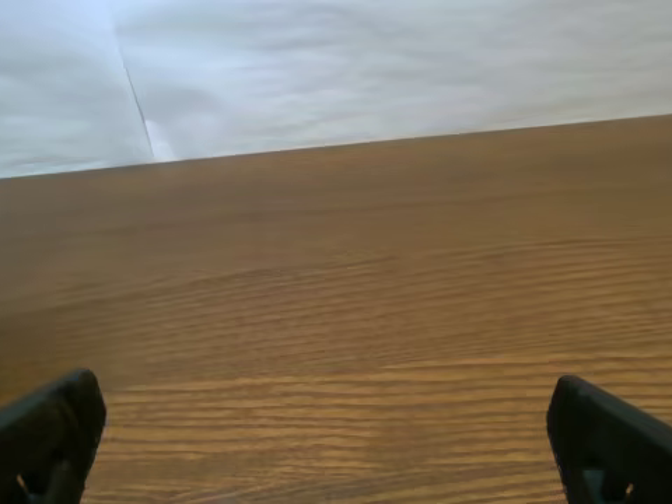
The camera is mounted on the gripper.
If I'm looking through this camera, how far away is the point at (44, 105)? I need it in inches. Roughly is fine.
About 23 inches.
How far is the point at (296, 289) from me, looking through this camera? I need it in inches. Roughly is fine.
About 15 inches.
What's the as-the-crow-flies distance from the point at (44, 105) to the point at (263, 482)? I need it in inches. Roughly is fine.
About 22 inches.
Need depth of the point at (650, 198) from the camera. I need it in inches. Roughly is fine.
About 18 inches.
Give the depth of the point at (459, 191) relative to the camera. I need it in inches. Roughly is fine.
About 20 inches.
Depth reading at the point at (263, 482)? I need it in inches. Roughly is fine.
About 10 inches.
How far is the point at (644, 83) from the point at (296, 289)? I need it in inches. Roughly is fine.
About 21 inches.
